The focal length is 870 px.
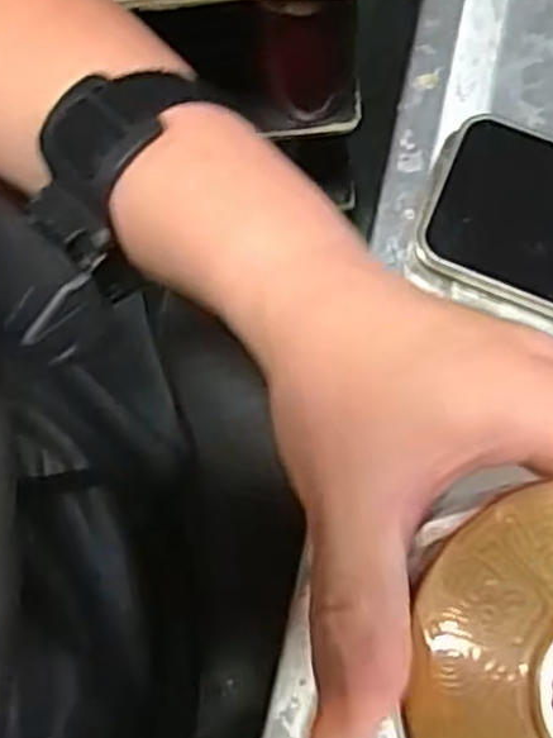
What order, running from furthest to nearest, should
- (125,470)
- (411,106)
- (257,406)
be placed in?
(257,406) > (125,470) > (411,106)

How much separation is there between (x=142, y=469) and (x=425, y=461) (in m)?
0.253

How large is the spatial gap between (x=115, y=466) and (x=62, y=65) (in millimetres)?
202

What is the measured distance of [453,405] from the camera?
0.645ft

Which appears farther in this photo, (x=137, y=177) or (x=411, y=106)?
(x=411, y=106)

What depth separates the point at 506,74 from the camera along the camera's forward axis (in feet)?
1.255

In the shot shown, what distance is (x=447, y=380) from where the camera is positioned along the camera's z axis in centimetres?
19.8

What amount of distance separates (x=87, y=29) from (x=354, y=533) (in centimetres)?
19.3

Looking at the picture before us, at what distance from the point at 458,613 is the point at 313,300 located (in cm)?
8.5

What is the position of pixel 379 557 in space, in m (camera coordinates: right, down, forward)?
(0.022, 0.039, 0.184)

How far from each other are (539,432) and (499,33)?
0.263 m

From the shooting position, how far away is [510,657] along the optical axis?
0.168 m

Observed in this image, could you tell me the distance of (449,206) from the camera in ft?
1.178

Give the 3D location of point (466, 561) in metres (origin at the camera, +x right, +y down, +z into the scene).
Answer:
(0.039, 0.039, 0.179)

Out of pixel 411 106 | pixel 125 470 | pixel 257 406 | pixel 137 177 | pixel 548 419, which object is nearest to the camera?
pixel 548 419

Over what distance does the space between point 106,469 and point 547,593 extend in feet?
0.924

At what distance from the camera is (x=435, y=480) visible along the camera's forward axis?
197mm

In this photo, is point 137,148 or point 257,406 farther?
point 257,406

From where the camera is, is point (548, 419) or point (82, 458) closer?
point (548, 419)

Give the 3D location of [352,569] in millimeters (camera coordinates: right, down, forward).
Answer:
(16, 41, 184)

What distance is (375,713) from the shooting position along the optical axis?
0.165m

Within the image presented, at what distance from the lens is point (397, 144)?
373 millimetres

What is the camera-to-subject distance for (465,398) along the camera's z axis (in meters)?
0.196
